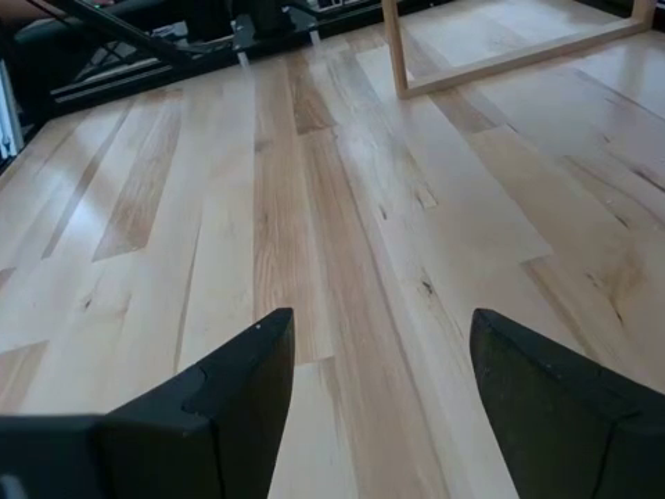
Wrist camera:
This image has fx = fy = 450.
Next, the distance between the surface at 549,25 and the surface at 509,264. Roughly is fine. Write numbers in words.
thirty-eight centimetres

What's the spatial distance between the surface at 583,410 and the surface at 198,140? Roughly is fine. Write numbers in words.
forty-eight centimetres

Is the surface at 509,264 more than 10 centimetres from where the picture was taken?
yes

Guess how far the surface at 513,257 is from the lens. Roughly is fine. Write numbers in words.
twenty-six centimetres

